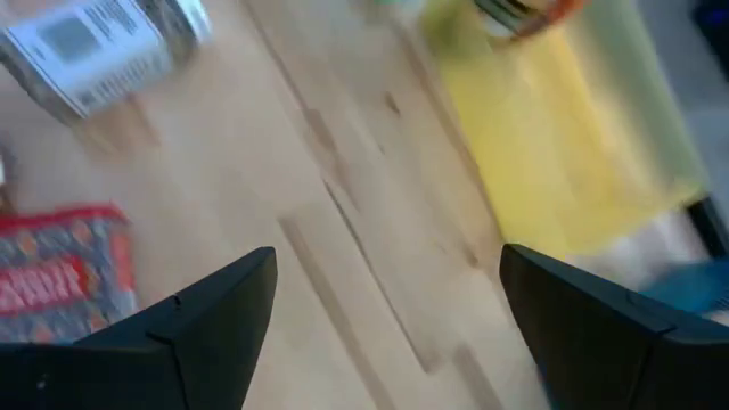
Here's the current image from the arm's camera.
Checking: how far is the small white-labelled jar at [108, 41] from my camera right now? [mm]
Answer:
Approximately 207 mm.
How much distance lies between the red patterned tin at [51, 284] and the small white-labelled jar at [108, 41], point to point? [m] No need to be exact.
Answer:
That's roughly 0.13 m.
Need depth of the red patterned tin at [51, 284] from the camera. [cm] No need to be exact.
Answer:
18 cm, roughly.
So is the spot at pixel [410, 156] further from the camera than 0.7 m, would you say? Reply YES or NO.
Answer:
NO
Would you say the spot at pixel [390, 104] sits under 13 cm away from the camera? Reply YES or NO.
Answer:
NO
